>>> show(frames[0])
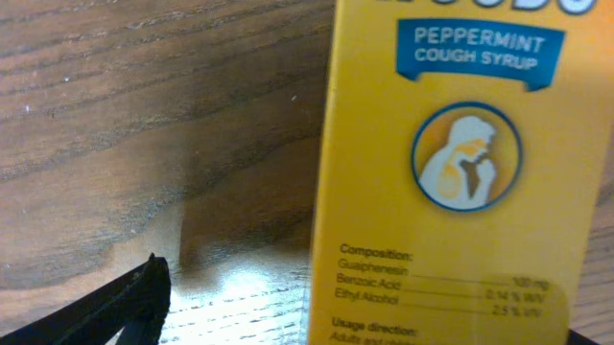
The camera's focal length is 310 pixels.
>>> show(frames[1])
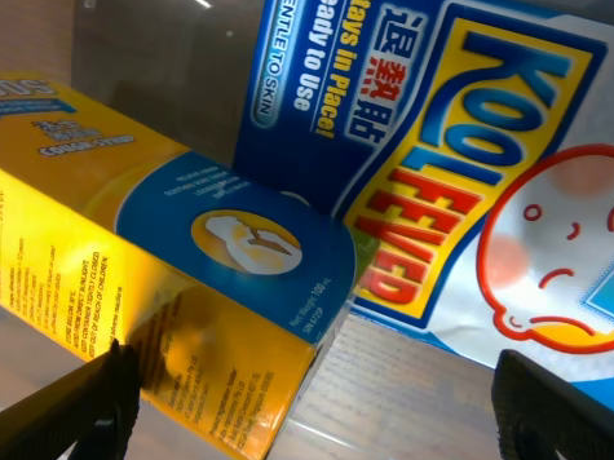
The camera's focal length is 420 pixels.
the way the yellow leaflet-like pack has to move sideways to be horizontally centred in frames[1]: right.
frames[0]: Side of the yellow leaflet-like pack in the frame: right.
